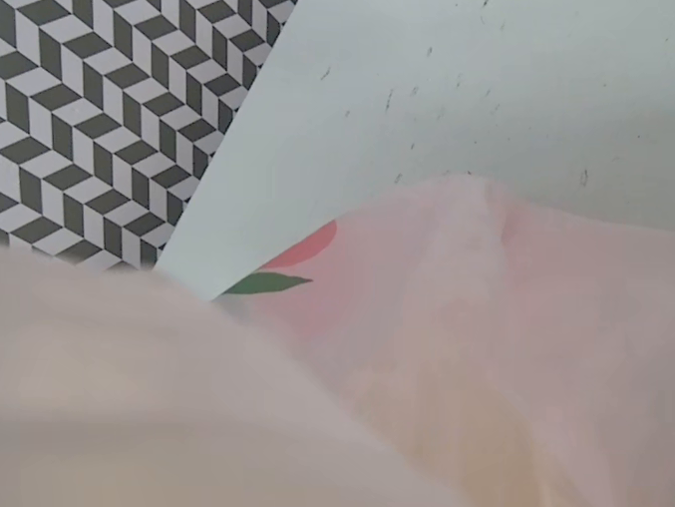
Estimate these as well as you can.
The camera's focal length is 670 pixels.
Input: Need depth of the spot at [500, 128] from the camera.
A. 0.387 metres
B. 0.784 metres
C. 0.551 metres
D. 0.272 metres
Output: A
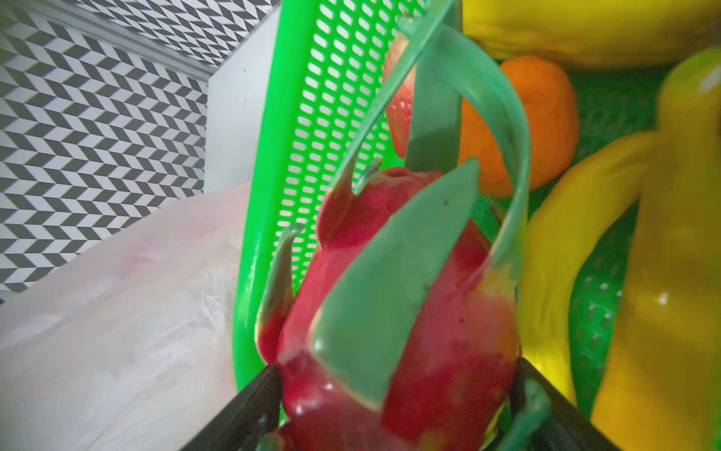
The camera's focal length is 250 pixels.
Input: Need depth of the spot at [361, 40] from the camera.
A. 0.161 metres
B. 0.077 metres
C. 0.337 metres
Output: A
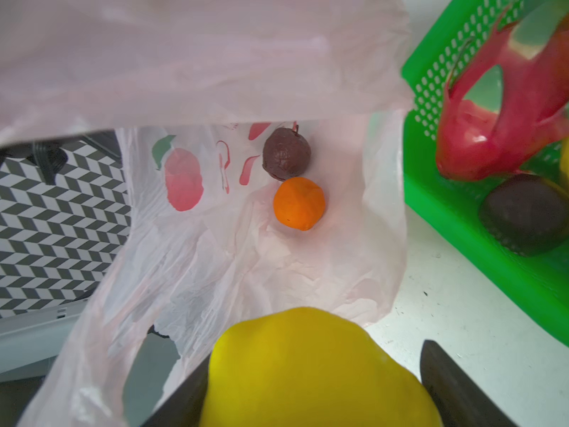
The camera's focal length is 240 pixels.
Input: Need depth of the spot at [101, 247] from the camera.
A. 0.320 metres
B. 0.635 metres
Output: B
